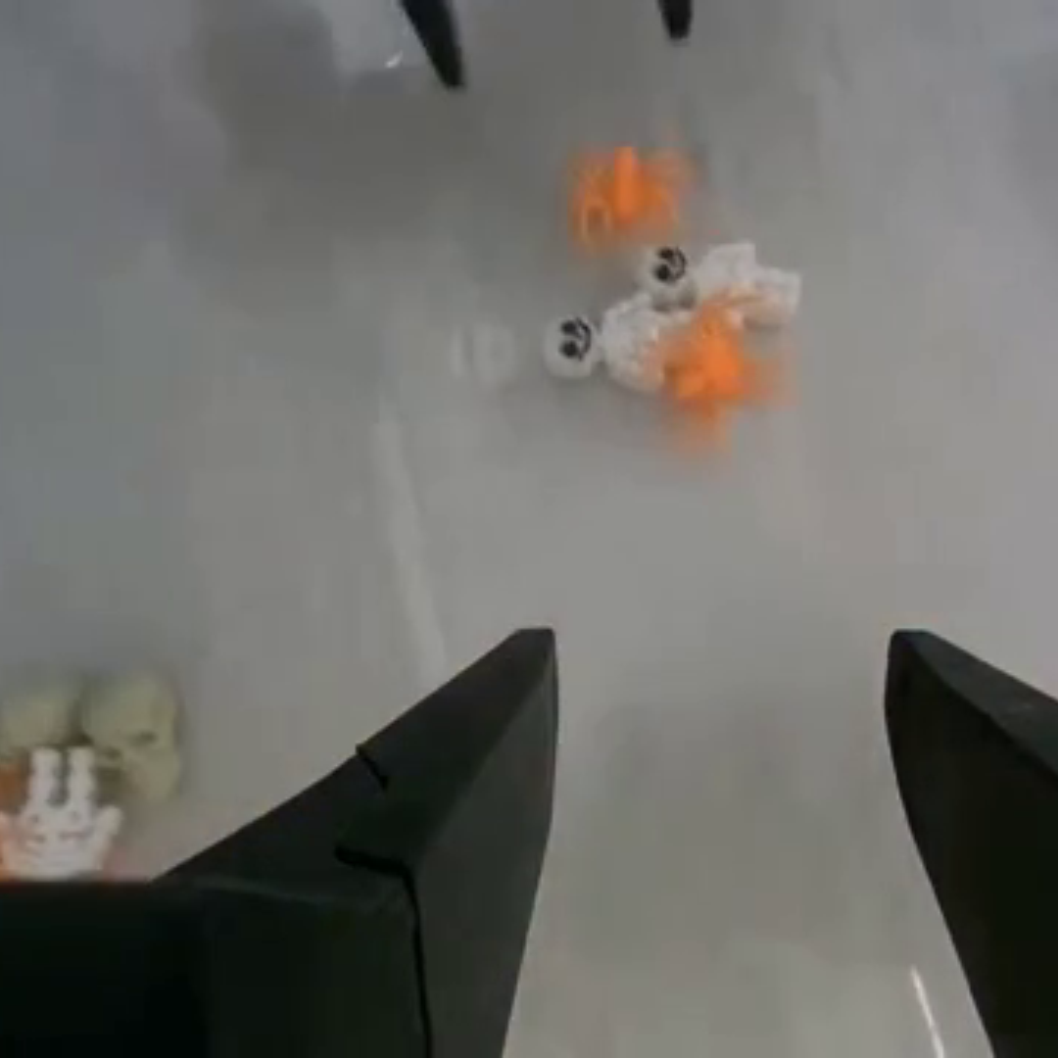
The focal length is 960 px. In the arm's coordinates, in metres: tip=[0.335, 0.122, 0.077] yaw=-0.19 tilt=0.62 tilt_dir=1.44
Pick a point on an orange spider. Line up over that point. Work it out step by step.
Orange spider: at (624, 192)
Where the gripper would land: (725, 725)
Error right in the picture ≈ -0.021 m
Error up in the picture ≈ 0.117 m
Picture right, in the arm's axes = (cos(yaw), sin(yaw)) = (cos(-0.19), sin(-0.19)) = (0.982, -0.189)
Picture up, in the arm's axes = (-sin(yaw), cos(yaw)) = (0.189, 0.982)
Move = error right × picture right + error up × picture up = -0.021 × (0.982, -0.189) + 0.117 × (0.189, 0.982) = (0.001, 0.119) m
New position = tip + move = (0.335, 0.122) + (0.001, 0.119) = (0.336, 0.241) m
Distance to move = √(0.001² + 0.119²) = 0.119 m
Lined up already (within 0.02 m)? 0.119 ≥ 0.02, so no
